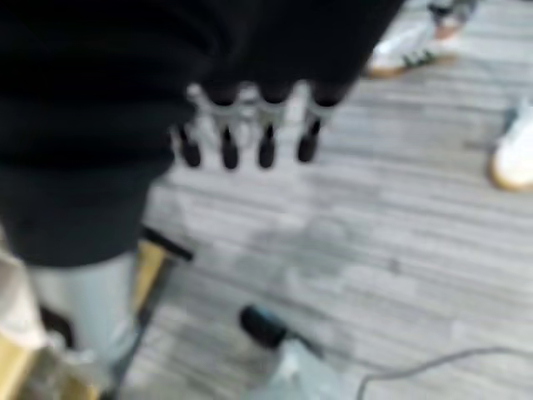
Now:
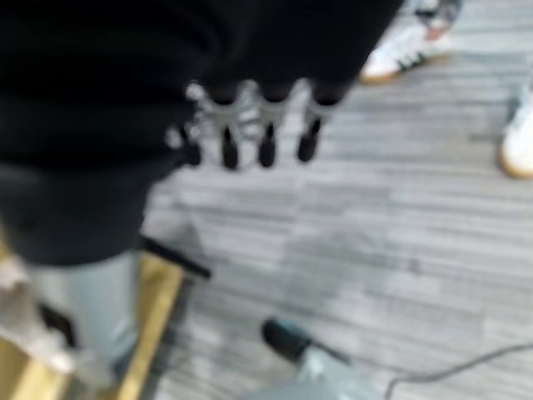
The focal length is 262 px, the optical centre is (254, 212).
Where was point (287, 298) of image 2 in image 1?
[268, 287]
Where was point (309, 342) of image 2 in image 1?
[285, 331]
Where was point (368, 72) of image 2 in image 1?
[374, 64]
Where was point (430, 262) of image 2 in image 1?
[410, 263]
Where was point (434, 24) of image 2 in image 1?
[445, 22]
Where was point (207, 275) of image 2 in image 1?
[189, 258]
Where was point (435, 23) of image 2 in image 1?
[446, 21]
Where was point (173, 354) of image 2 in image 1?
[149, 333]
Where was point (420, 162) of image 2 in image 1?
[412, 164]
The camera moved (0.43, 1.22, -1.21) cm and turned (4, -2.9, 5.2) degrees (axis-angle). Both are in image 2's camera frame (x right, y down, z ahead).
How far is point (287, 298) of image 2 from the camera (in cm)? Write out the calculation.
Match in image 1: (268, 287)
Lens distortion: small
Without the rotation = (268, 287) rotated by (-4, 2.9, -5.2) degrees = (290, 305)
Disparity in y = 305 - 298 = 7 px, too small to triangulate
Depth by eye ~ 63.5 cm
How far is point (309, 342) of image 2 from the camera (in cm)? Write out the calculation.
Match in image 1: (285, 331)
Lens distortion: small
Without the rotation = (285, 331) rotated by (-4, 2.9, -5.2) degrees = (312, 351)
Disparity in y = 351 - 342 = 9 px, too small to triangulate
Depth by eye ~ 55.6 cm
